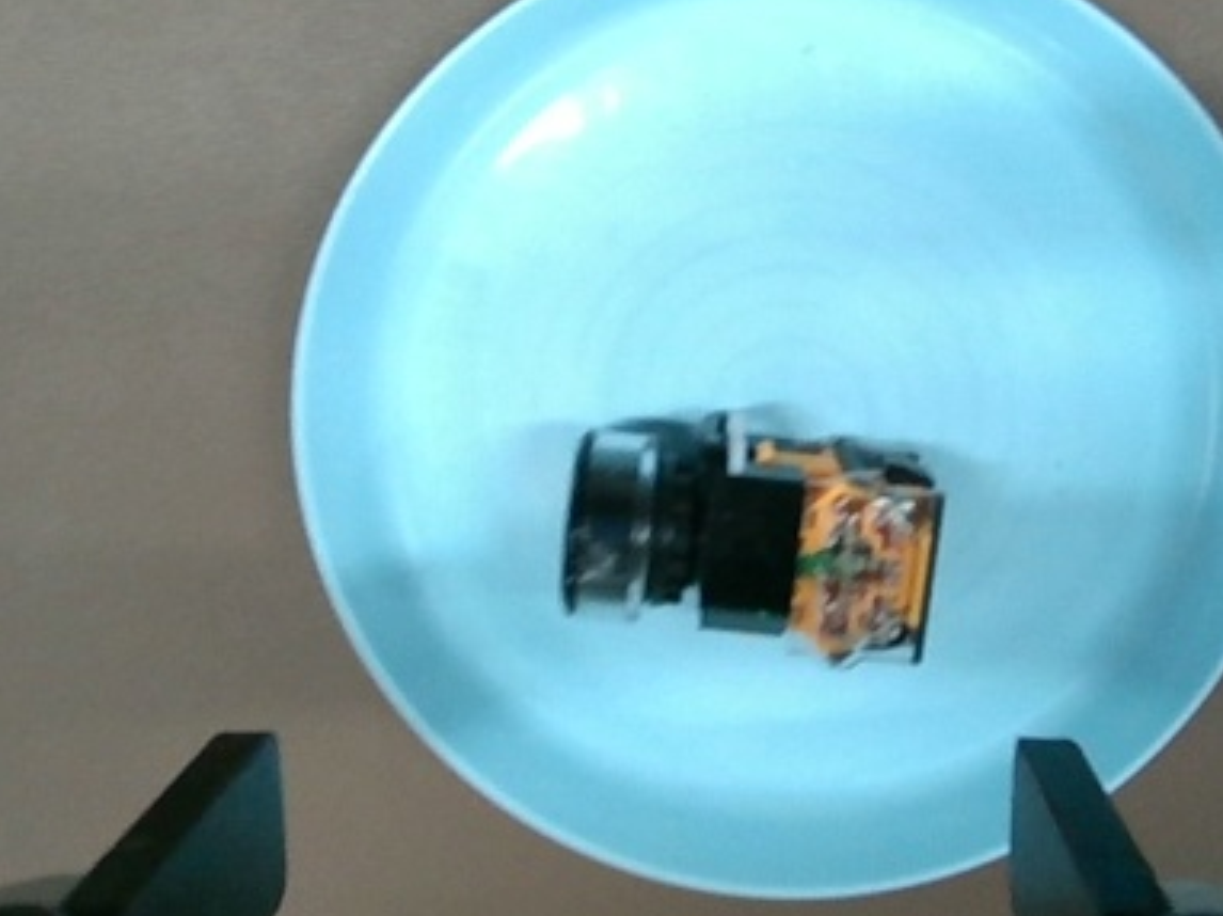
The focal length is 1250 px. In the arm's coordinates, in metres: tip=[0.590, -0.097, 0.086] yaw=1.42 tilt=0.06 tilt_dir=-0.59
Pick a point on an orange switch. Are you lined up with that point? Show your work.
Orange switch: pixel (798, 555)
Where the gripper would land: (683, 588)
Offset right in the image: about 0.022 m
Offset up in the image: about 0.015 m
Image right, in the arm's axes = (cos(yaw), sin(yaw)) = (cos(1.42), sin(1.42)) = (0.150, 0.989)
Image up, in the arm's axes = (-sin(yaw), cos(yaw)) = (-0.989, 0.150)
Move = offset right * image right + offset up * image up = 0.022 * (0.150, 0.989) + 0.015 * (-0.989, 0.150) = (-0.012, 0.024) m
Target = tip + move = (0.590, -0.097) + (-0.012, 0.024) = (0.578, -0.073) m
Distance to move = sqrt((-0.012)^2 + 0.024^2) = 0.027 m
Lined up (within 0.02 m)? 0.027 >= 0.02, so no
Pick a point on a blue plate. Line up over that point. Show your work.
Blue plate: pixel (1102, 200)
Where the gripper would land: (683, 588)
Offset right in the image: about 0.081 m
Offset up in the image: about 0.076 m
Image right, in the arm's axes = (cos(yaw), sin(yaw)) = (cos(1.42), sin(1.42)) = (0.150, 0.989)
Image up, in the arm's axes = (-sin(yaw), cos(yaw)) = (-0.989, 0.150)
Move = offset right * image right + offset up * image up = 0.081 * (0.150, 0.989) + 0.076 * (-0.989, 0.150) = (-0.063, 0.092) m
Target = tip + move = (0.590, -0.097) + (-0.063, 0.092) = (0.527, -0.005) m
Distance to move = sqrt((-0.063)^2 + 0.092^2) = 0.112 m
Lined up before moving (within 0.02 m)? 0.112 >= 0.02, so no
